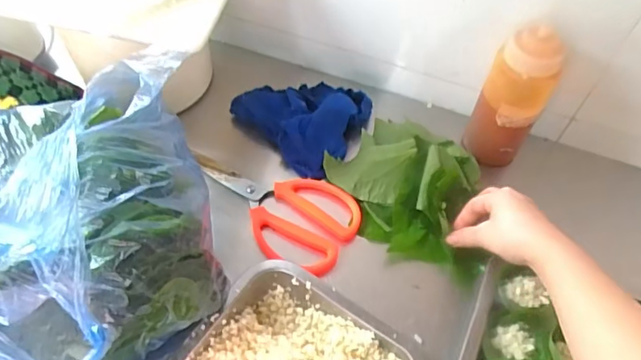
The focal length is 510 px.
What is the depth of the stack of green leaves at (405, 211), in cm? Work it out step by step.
Edges: (325, 154), (469, 284)
True span ≈ 21.4 cm
Span in the image = √((469 − 325)² + (284 − 154)²) = 194 px
Depth = focal length × true span / span in the image = 510 × 21.4 / 194 = 56.3 cm
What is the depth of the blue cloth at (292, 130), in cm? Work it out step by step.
Edges: (229, 112), (372, 112)
True span ≈ 17.3 cm
Span in the image = 372 − 229 = 143 px
Depth = focal length × true span / span in the image = 510 × 17.3 / 143 = 61.7 cm
